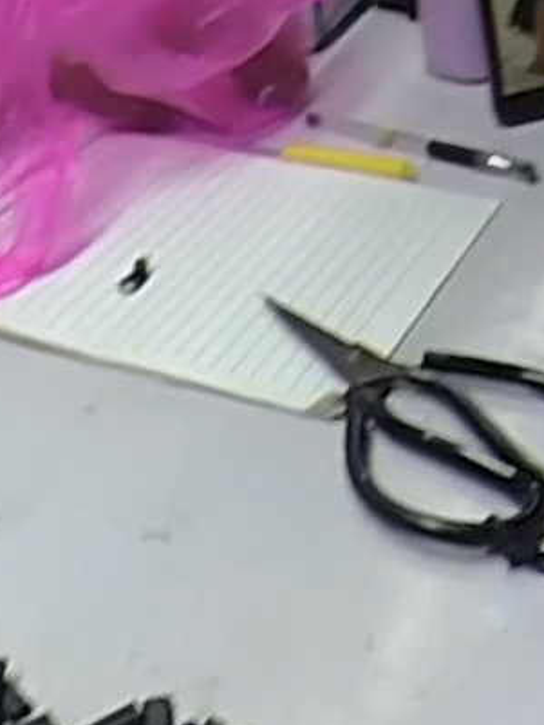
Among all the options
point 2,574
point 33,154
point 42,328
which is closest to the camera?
point 2,574

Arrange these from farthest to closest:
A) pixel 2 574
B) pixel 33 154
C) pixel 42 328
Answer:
pixel 33 154 > pixel 42 328 > pixel 2 574

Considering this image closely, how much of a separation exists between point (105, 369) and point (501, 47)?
1.094ft

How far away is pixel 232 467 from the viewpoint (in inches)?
18.38

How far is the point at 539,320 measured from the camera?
520 millimetres

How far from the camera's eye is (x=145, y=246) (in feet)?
1.94

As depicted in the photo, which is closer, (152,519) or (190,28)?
(152,519)

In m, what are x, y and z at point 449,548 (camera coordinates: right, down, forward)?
(0.063, 0.066, 0.406)

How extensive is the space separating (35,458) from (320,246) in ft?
0.61

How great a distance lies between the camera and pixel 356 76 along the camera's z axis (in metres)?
0.72

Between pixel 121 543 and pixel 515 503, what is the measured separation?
146 millimetres

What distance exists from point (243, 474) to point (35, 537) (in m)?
0.09

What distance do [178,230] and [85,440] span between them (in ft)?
0.52

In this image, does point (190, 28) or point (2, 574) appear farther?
point (190, 28)

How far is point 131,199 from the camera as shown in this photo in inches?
24.87

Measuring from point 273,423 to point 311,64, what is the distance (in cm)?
34.1

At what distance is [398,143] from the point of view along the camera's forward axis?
0.66m

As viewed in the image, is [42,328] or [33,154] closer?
[42,328]

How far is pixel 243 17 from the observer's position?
0.63 metres

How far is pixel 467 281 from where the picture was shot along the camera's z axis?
1.757ft

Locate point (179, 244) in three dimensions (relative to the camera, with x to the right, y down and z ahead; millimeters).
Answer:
(-46, -58, 594)

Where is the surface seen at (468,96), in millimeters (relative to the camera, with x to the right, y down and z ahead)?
(111, -148, 669)

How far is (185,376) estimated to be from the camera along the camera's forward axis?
50.4cm
